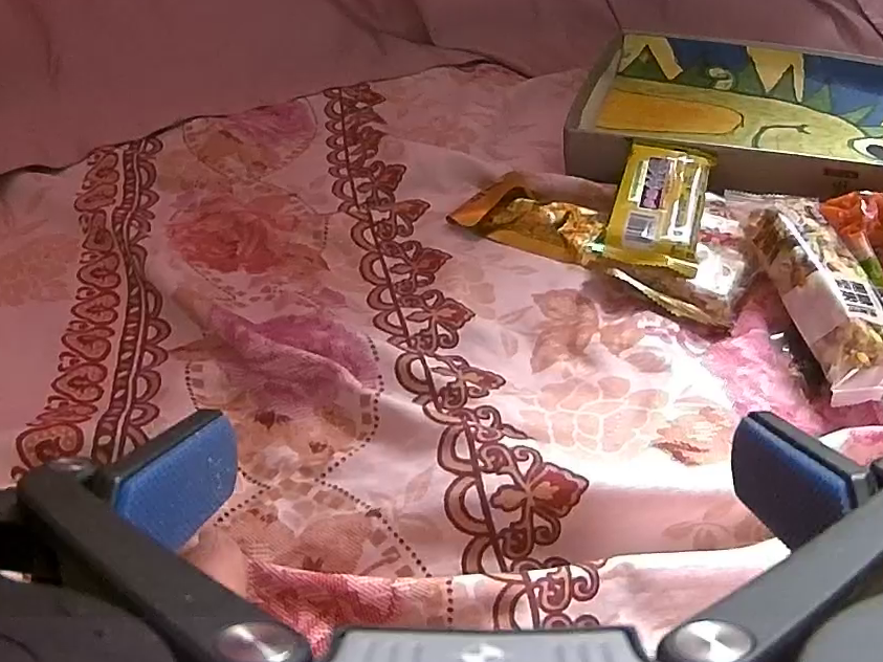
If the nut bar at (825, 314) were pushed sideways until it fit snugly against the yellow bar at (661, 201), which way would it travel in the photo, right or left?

left

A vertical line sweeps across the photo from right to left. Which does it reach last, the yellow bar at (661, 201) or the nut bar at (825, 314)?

the yellow bar

